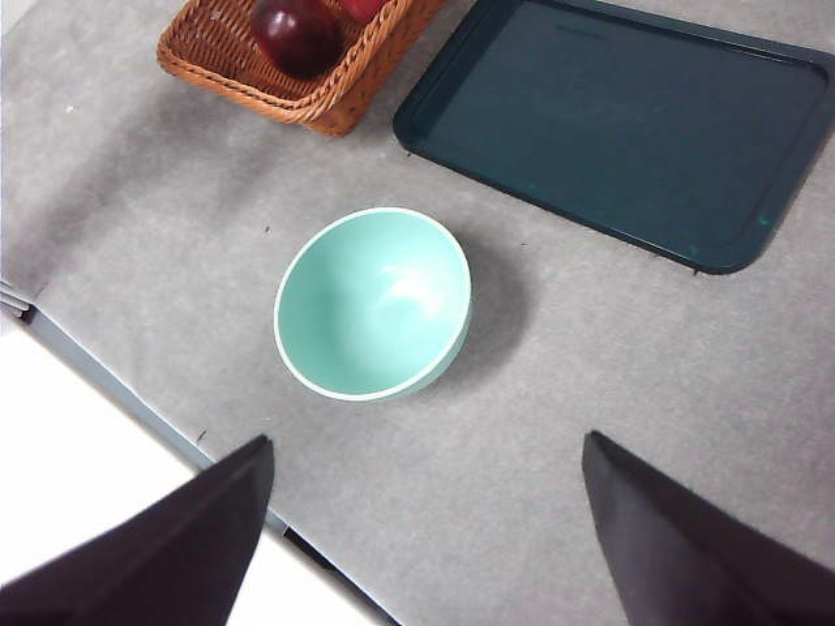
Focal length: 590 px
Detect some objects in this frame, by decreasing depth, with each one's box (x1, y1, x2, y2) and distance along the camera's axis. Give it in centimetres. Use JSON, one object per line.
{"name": "brown wicker basket", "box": [158, 0, 444, 136], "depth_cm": 50.2}
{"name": "dark red apple", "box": [250, 0, 342, 80], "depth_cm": 45.8}
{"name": "mint green bowl", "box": [274, 207, 471, 402], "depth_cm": 38.9}
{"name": "dark green tray", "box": [394, 0, 835, 274], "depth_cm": 37.1}

